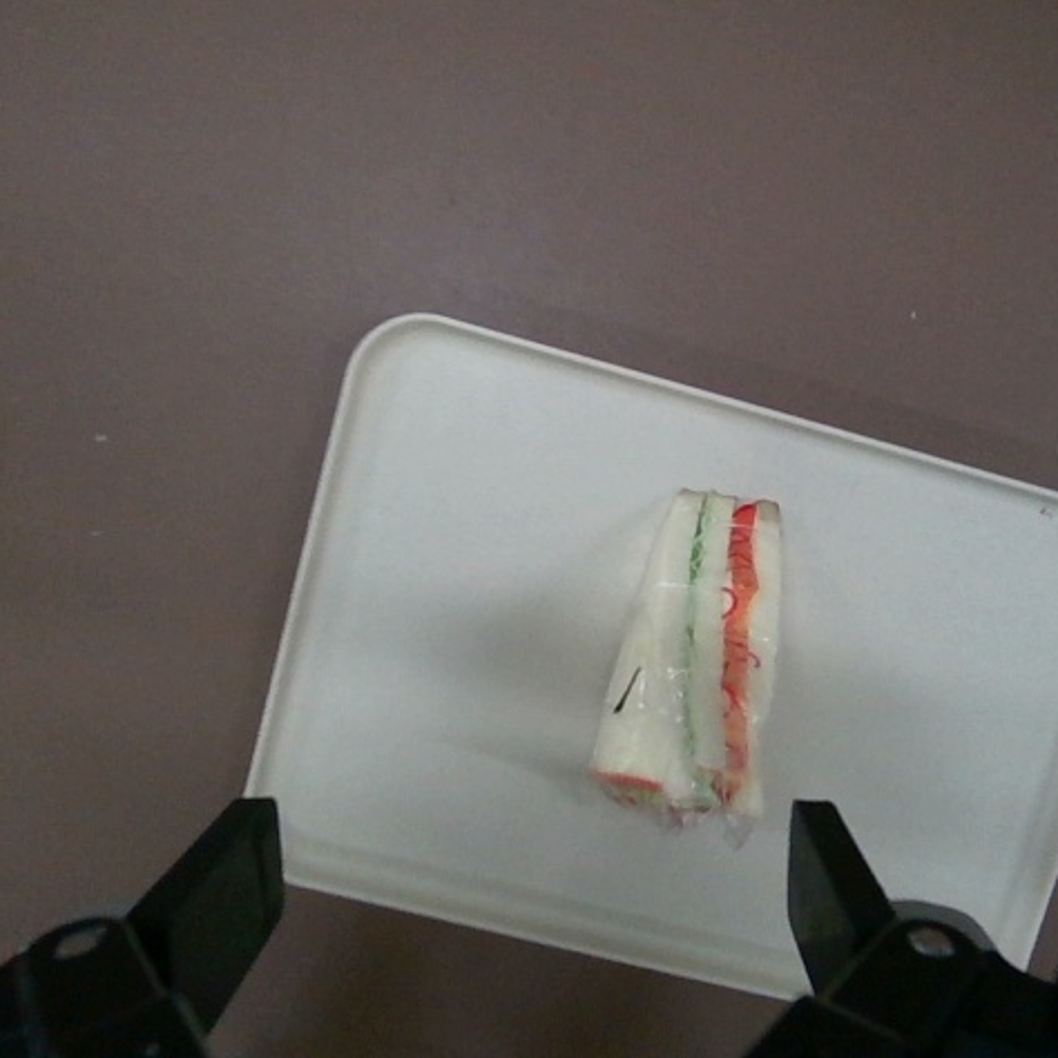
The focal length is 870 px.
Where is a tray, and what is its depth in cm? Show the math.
Location: (965, 606)
Endpoints: (616, 959), (768, 411)
Size in the image = √((768 - 616)² + (959 - 411)²) = 569 px
Physical size ≈ 26.9 cm
Distance = focal length × physical size / size in the image = 870 × 26.9 / 569 = 41.1 cm
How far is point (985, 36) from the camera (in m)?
0.38
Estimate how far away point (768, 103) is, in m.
0.38
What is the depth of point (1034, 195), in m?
0.39
